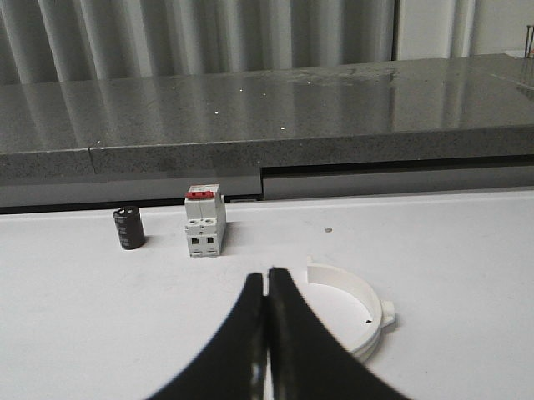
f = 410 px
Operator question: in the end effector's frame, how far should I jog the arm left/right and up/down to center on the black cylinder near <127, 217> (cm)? 16.8 to the left, 13.0 down
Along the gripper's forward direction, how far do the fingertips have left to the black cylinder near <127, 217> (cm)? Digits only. 34.6
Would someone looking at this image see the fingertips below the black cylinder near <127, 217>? yes
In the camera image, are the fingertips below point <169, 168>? yes
